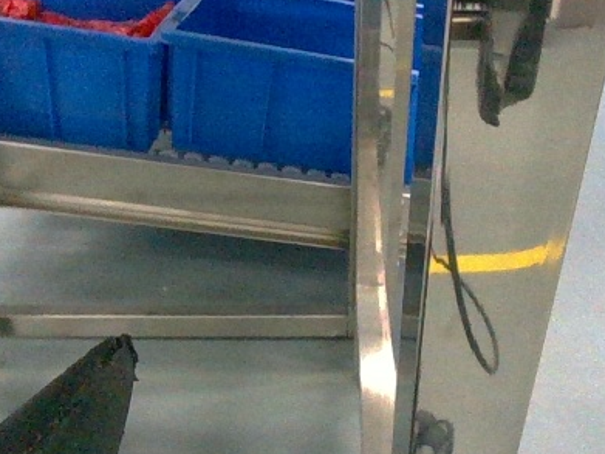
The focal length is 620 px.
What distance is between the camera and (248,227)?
89.5 cm

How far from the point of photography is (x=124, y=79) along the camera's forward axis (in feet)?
2.693

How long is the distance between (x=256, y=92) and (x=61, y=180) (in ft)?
0.973

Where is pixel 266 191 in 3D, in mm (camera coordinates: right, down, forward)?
(-49, -49, 864)

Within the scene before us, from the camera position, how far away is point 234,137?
2.866ft

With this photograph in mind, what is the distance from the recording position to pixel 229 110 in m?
0.850

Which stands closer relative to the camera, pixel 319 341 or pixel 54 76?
pixel 54 76

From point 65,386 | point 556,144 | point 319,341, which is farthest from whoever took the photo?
point 319,341

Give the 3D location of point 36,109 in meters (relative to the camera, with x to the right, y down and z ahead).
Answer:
(-0.362, -0.160, 0.850)

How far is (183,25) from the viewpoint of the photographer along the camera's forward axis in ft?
2.783

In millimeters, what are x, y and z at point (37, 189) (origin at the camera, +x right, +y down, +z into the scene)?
(-369, -52, 875)

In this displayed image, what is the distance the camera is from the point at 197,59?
2.634 ft

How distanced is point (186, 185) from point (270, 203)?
0.118m

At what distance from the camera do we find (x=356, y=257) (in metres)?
0.758

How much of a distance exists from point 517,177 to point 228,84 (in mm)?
713

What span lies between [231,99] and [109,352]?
2.528 ft

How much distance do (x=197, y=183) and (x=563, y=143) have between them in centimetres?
74.2

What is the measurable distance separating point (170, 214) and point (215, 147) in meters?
0.115

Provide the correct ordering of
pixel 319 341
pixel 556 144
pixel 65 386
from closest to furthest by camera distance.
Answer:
1. pixel 65 386
2. pixel 556 144
3. pixel 319 341

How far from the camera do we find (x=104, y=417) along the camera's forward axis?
9.3 cm

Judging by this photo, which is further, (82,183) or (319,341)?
(319,341)

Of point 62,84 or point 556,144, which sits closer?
point 556,144

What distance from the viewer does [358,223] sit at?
728 millimetres
